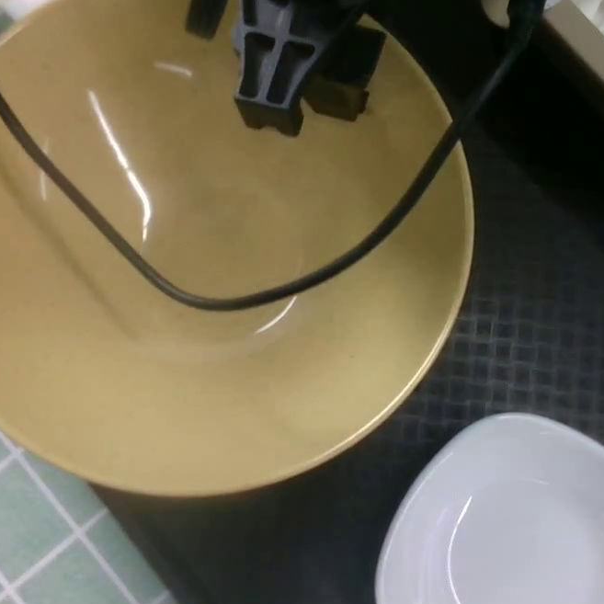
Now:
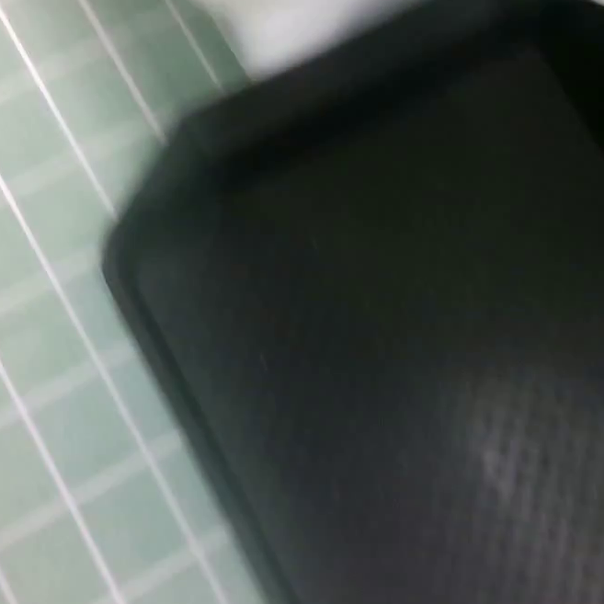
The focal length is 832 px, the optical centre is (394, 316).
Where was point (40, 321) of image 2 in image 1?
out of view
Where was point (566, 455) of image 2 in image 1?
[437, 380]
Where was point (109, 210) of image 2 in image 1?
out of view
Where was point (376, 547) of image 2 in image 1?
[260, 504]
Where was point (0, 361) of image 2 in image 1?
out of view
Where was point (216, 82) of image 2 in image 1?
hidden
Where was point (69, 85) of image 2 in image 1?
out of view
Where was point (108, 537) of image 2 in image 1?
out of view
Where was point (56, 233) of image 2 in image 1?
out of view
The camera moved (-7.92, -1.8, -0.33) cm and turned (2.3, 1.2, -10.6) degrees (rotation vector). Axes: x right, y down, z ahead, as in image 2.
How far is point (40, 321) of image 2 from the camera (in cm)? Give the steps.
Match in image 1: out of view, so can't triangulate
Estimated depth: about 39.5 cm
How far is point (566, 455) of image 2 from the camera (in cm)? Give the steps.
Match in image 1: (437, 380)
Lens distortion: small
Corrected for the turn = (437, 380) rotated by (-2.3, -1.2, 10.6) degrees = (404, 419)
Disparity in x = 404 - 566 = -162 px
Pixels from centre = 404 - 394 = 10 px
Depth = (focal length * move right - pixels from centre * move ahead) / disparity = (832 * (-7.92) - 10 * (-0.33)) / (-162) = (-6589.44 - (-3.3)) / (-162) = -6586.14 / (-162) = 40.7 cm
